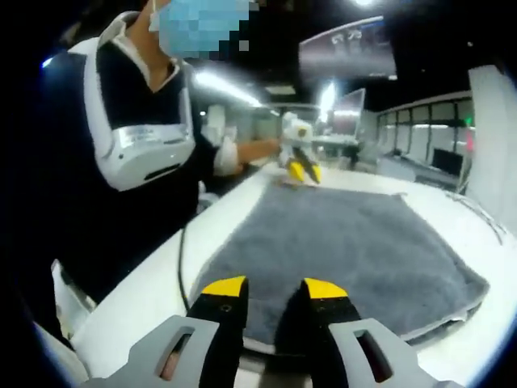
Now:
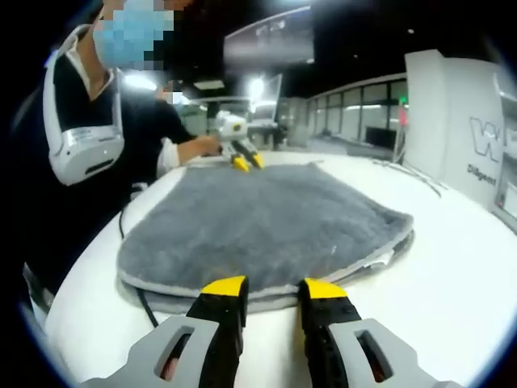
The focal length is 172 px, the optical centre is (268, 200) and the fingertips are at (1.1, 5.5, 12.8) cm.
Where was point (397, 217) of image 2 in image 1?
[476, 280]
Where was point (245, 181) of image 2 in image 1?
[335, 206]
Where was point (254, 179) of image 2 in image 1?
[344, 208]
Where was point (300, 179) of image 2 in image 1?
[388, 211]
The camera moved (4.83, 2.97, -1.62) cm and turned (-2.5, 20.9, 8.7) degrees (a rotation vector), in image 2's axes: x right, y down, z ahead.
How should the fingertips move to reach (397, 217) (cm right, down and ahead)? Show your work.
Match in image 1: (476, 280)
Lens distortion: too large to triangulate
Estimated depth ≈ 16.9 cm
Right of the camera ≈ 16.1 cm
Down from the camera ≈ 2.0 cm
Offset = (right, down, depth) - fingertips = (16.1, 2.0, 16.9) - (1.1, 5.5, 12.8) = (15.0, -3.5, 4.1) cm
Between the fingers? no
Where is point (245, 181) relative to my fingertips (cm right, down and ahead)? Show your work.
Match in image 1: (335, 206)
Lens distortion: too large to triangulate
Estimated depth ≈ 32.2 cm
Right of the camera = (x - centre x) × depth / focal length = (245 - 268) × 32.2 / 172 = -4.3 cm
Down from the camera = (y - centre y) × depth / focal length = (181 - 200) × 32.2 / 172 = -3.6 cm
Offset = (right, down, depth) - fingertips = (-4.3, -3.6, 32.2) - (1.1, 5.5, 12.8) = (-5.4, -9.1, 19.4) cm
Between the fingers? no
